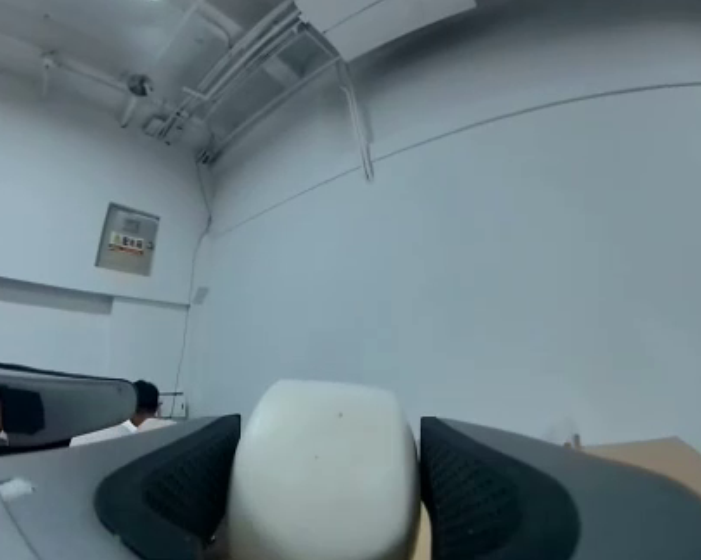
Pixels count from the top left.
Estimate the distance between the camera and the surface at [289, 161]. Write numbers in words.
Six feet
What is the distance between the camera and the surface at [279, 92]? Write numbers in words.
Six feet
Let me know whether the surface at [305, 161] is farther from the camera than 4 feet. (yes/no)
Yes
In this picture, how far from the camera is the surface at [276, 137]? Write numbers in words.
Six feet
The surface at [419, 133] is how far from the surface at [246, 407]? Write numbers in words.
Six feet
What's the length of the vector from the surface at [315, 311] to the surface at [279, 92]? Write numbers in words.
Six feet
